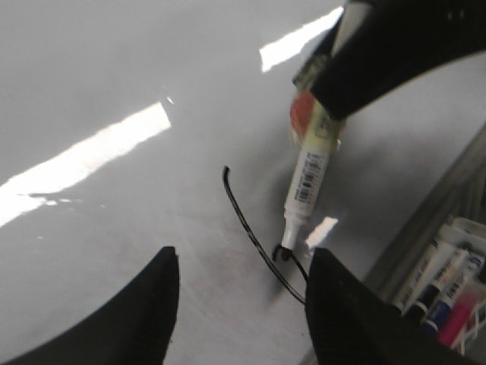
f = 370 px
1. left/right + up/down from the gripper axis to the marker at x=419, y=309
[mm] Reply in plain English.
Go 187 mm to the right and 205 mm down.
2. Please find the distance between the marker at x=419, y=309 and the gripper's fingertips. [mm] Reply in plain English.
353 mm from the fingertips.
